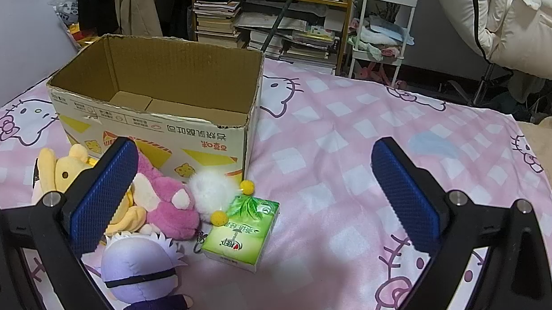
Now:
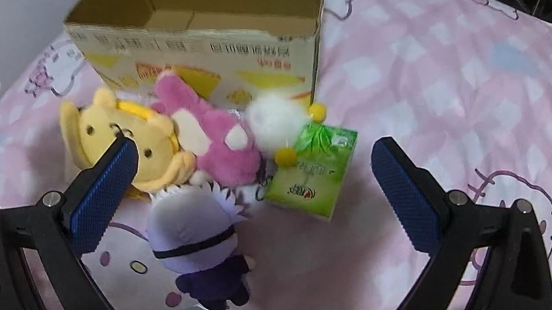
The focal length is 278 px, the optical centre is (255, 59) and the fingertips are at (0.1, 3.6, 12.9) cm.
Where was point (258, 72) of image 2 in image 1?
[201, 151]
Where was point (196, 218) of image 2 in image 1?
[145, 255]
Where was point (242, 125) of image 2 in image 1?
[186, 190]
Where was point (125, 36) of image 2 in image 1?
[100, 107]
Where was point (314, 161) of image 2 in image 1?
[242, 222]
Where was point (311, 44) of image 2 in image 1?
[241, 132]
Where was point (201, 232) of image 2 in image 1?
[148, 267]
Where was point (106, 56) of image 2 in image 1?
[79, 121]
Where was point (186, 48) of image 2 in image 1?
[148, 126]
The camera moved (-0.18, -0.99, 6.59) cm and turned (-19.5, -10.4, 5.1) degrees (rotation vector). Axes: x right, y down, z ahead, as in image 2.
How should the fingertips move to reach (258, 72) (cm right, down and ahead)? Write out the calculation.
Match in image 1: (201, 151)
Lens distortion: too large to triangulate
Depth ~ 20.9 cm
Right of the camera = (x - centre x) * depth / focal length = (258 - 255) * 20.9 / 278 = 0.2 cm
Down from the camera = (y - centre y) * depth / focal length = (72 - 59) * 20.9 / 278 = 1.0 cm
From the fingertips = (right, down, depth) - fingertips = (0.2, 1.0, 20.9) - (0.1, 3.6, 12.9) = (0.1, -2.6, 8.0) cm
Between the fingers? no
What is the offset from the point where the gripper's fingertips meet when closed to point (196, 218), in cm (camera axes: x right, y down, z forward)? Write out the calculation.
Match in image 1: (145, 255)
Lens distortion: too large to triangulate
Depth ~ 16.4 cm
Right of the camera ~ -4.0 cm
Down from the camera ~ 10.9 cm
From the fingertips = (right, down, depth) - fingertips = (-4.0, 10.9, 16.4) - (0.1, 3.6, 12.9) = (-4.1, 7.3, 3.5) cm
Between the fingers? no
